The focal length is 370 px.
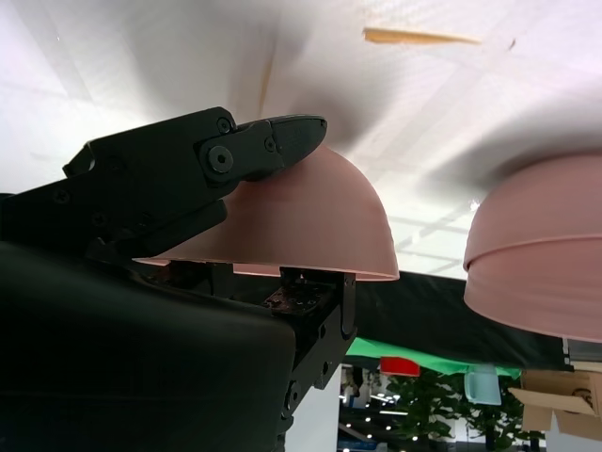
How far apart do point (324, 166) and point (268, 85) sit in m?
0.06

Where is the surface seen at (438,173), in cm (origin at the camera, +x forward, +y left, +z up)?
(24.9, -9.1, 3.7)

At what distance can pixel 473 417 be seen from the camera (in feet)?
11.33

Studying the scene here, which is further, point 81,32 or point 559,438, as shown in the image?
point 559,438

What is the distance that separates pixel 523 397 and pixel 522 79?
2.16 metres

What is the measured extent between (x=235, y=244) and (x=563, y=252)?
170 mm

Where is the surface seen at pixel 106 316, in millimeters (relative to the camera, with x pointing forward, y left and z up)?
(61, 32, -15)

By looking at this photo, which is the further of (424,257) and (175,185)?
(424,257)

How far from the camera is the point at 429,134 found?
20.4 centimetres

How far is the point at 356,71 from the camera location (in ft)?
0.53

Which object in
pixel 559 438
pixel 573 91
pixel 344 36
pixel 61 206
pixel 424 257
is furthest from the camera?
pixel 559 438

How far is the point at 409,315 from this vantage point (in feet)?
2.96

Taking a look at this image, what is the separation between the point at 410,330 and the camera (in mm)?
891

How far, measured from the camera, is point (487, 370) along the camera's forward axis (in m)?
0.95

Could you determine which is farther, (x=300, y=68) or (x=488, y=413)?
(x=488, y=413)

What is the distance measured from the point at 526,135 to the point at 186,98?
18.1cm

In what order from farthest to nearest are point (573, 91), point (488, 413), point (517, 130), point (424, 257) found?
point (488, 413) > point (424, 257) > point (517, 130) > point (573, 91)

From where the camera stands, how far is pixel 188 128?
3.49 inches

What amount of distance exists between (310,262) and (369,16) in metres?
0.09

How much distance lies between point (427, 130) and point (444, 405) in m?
3.93

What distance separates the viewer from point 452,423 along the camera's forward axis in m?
3.52

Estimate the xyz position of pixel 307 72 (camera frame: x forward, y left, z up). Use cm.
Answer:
(16.5, -0.2, 6.9)

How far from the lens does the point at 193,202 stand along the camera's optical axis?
0.297 ft
